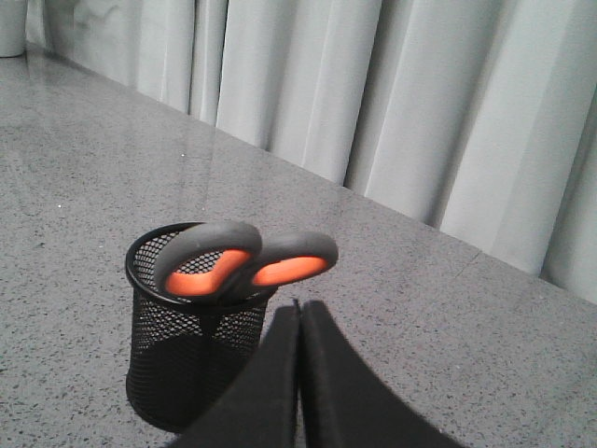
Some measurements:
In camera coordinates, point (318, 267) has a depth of 207 mm.
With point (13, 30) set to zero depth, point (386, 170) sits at -300 mm.
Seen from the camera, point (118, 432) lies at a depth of 266 mm.
